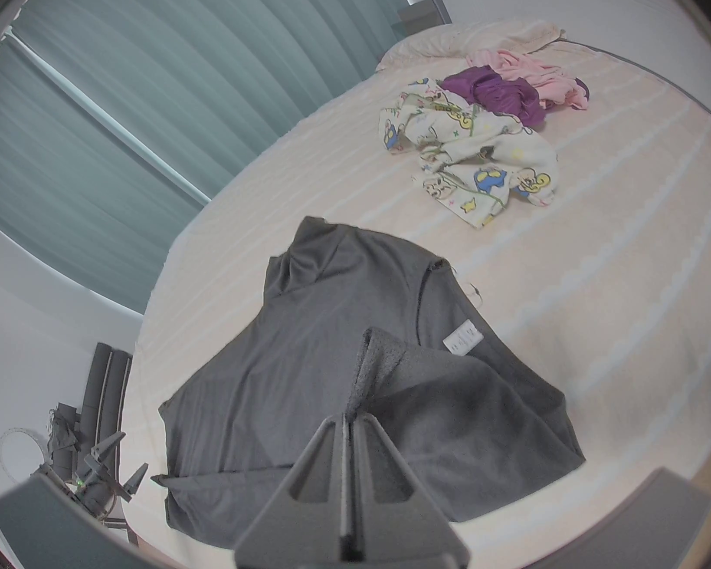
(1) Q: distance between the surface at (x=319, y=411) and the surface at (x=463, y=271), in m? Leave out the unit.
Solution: 0.208
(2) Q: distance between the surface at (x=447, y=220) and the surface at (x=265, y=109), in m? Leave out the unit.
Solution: 1.385
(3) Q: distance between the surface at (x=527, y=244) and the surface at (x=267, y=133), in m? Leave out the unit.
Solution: 1.486
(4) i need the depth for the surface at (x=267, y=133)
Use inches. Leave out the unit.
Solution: 46.1
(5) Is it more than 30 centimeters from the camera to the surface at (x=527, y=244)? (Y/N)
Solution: N
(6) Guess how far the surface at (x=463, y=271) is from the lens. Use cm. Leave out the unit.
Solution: 22.0
